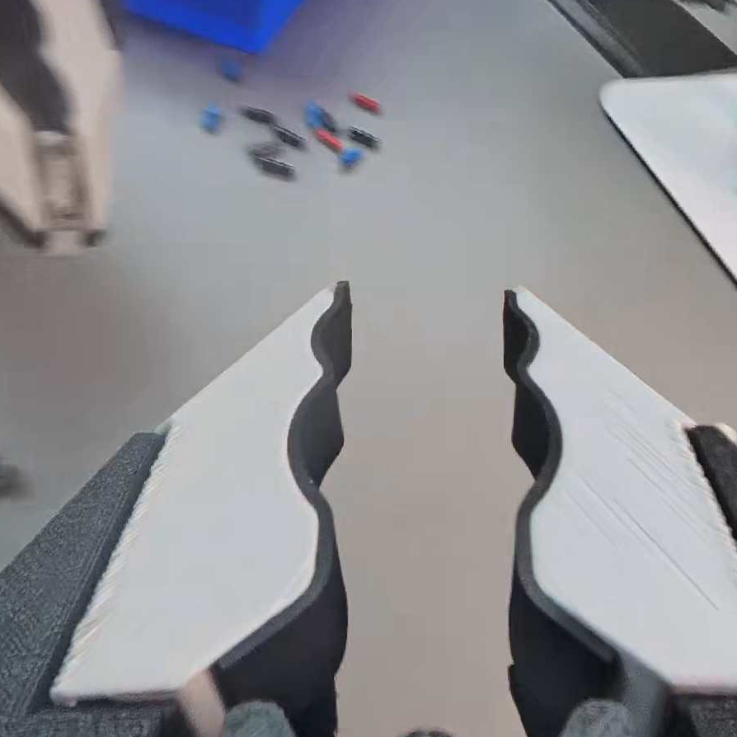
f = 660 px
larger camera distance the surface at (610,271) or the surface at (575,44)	the surface at (575,44)
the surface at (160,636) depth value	2.7 inches
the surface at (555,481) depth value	3.3 inches
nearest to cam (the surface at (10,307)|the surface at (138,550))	the surface at (138,550)
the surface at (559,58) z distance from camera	16.4 inches
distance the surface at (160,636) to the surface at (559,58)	17.3 inches
